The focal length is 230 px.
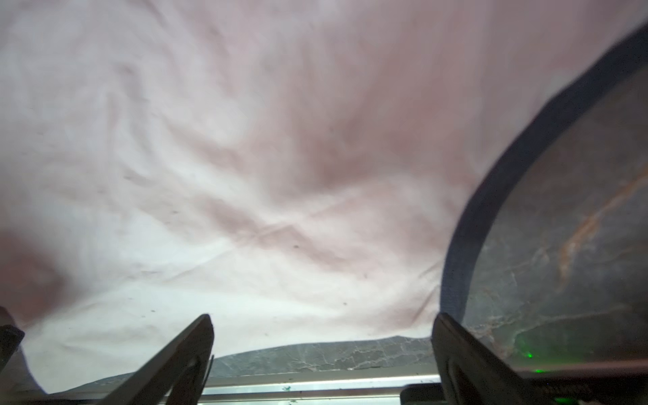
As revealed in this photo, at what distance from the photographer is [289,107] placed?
134mm

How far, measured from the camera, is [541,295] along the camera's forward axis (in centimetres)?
13.6

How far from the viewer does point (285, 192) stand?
15.0cm

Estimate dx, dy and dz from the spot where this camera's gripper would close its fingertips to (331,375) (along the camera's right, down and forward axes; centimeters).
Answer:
(1.1, 8.7, 9.3)

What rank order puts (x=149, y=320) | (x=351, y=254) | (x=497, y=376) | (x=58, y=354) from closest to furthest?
(x=497, y=376) < (x=351, y=254) < (x=149, y=320) < (x=58, y=354)

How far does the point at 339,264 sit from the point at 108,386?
1.058 feet

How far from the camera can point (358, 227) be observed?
14.8 centimetres

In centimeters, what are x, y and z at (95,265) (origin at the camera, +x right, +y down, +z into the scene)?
(-20.3, 5.8, 20.5)

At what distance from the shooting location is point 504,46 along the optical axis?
10.9 centimetres

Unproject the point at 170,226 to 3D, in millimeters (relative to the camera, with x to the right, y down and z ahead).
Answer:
(-113, 21, 173)

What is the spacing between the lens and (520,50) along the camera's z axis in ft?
0.355

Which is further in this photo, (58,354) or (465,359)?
(58,354)

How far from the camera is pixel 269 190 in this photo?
15.1 centimetres

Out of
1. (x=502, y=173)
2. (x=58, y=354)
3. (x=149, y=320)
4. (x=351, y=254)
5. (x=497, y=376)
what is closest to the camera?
(x=497, y=376)

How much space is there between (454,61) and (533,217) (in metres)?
0.091

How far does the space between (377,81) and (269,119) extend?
0.066 metres

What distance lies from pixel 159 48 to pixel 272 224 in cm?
12.3

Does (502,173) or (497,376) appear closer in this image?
(497,376)

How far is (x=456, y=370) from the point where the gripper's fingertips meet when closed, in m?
0.052

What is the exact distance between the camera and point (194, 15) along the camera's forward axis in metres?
0.130

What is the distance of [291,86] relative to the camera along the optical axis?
0.428ft

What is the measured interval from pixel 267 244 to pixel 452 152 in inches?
5.09

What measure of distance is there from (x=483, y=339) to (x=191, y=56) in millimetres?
251

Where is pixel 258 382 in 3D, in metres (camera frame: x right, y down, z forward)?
(-0.056, 0.160, 0.208)

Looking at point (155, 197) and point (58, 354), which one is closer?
point (155, 197)

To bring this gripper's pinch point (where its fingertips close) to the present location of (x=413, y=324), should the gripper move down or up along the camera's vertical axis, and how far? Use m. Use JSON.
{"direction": "down", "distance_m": 0.033}

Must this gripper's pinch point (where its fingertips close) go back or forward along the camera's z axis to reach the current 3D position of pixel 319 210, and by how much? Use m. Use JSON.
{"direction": "forward", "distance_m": 0.055}
